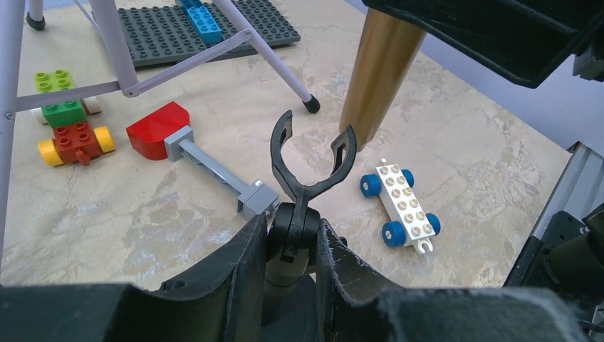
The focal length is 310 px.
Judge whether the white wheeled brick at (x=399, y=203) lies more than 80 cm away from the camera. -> no
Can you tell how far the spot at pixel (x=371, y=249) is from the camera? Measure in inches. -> 13.2 in
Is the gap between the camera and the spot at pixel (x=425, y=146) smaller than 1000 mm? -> yes
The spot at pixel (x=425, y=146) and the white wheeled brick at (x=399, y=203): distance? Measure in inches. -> 5.9 in
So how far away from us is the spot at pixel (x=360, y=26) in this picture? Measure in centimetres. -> 62.4 cm
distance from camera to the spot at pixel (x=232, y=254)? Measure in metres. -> 0.097 m
